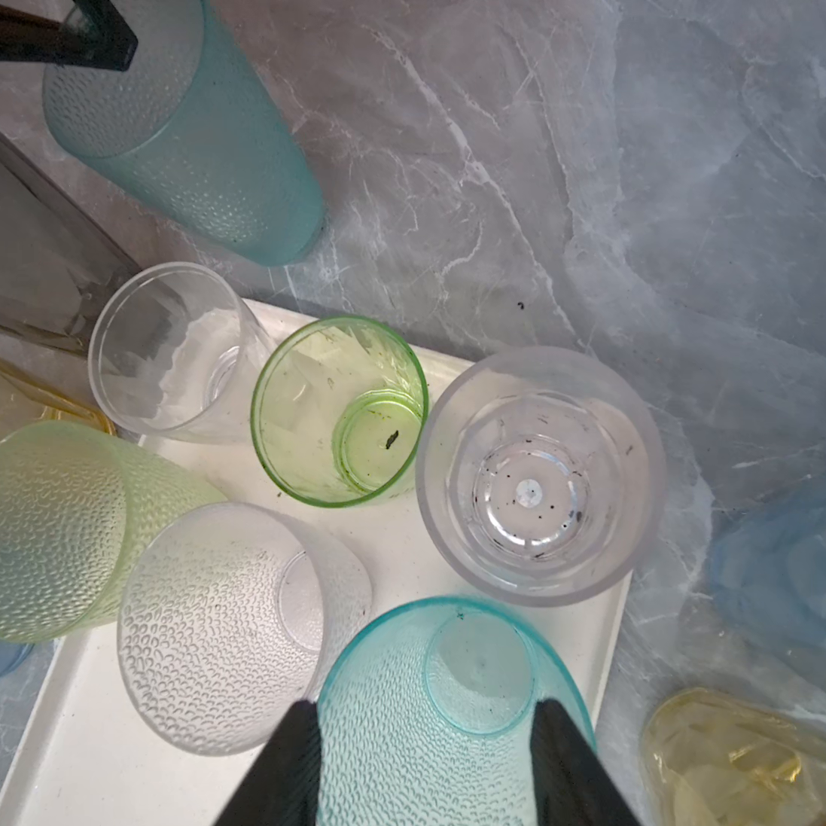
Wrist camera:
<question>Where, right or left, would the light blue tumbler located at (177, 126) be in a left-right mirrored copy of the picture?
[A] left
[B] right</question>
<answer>B</answer>
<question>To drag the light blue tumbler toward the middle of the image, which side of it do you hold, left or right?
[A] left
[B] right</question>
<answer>B</answer>
